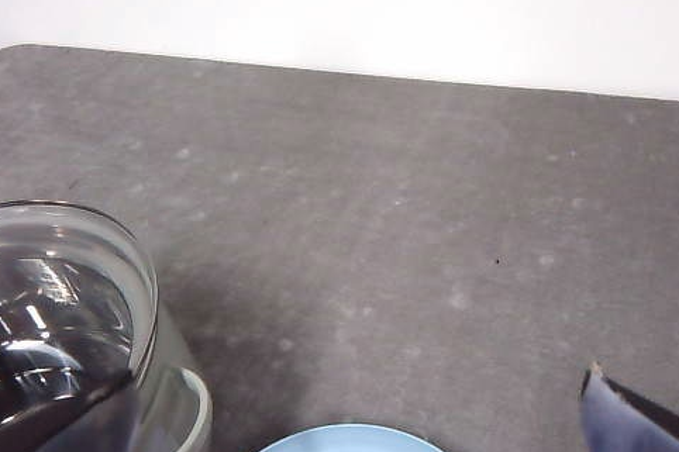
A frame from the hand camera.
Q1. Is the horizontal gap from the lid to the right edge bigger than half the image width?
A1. Yes.

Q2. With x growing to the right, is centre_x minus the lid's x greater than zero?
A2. Yes.

